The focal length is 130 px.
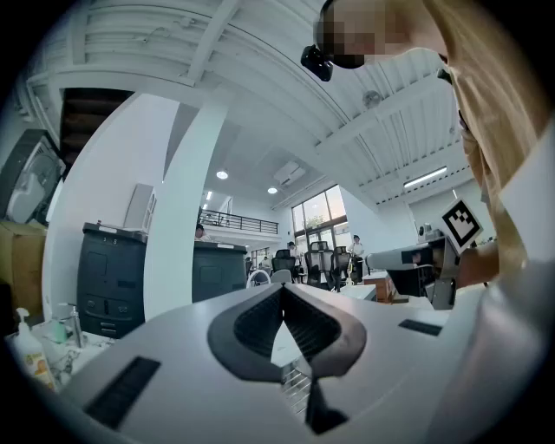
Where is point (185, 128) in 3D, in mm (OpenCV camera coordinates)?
(-2979, -2930, 3081)

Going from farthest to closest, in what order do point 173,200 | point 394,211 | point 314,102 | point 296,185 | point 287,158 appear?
point 296,185 → point 287,158 → point 394,211 → point 314,102 → point 173,200

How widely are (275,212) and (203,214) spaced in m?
3.772

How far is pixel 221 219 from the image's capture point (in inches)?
224.72

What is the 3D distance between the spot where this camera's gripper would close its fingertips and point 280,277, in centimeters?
168.4

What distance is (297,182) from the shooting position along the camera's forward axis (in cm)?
612.2

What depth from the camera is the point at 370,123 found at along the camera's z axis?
1231mm

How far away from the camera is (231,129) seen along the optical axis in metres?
3.506

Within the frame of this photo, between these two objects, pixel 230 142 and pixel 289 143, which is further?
pixel 230 142

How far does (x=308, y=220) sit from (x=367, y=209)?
2.797 m

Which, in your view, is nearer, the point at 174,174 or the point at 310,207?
the point at 174,174

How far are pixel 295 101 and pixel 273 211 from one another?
6274mm

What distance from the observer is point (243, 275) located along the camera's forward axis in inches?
39.97

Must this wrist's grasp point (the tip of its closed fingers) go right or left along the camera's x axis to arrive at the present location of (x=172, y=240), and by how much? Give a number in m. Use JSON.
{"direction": "left", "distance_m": 0.487}

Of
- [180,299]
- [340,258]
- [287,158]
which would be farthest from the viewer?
[287,158]

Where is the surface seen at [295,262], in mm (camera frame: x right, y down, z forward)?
(303, 800, 2498)

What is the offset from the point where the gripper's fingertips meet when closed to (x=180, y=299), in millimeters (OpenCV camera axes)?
(-434, 283, 326)

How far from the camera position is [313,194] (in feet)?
20.891

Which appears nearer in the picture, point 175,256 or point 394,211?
point 175,256

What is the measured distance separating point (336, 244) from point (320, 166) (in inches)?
160.12

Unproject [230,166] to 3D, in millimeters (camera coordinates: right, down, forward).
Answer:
(-2005, -2253, 4893)

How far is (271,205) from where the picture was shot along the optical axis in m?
7.414

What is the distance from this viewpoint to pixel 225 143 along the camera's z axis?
3948 millimetres

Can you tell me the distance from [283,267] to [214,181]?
506.2cm

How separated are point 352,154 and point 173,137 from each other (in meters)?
5.122

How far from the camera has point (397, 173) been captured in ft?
7.433

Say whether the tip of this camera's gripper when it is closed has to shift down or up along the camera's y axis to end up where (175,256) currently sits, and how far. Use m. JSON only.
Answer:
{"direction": "down", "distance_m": 0.099}
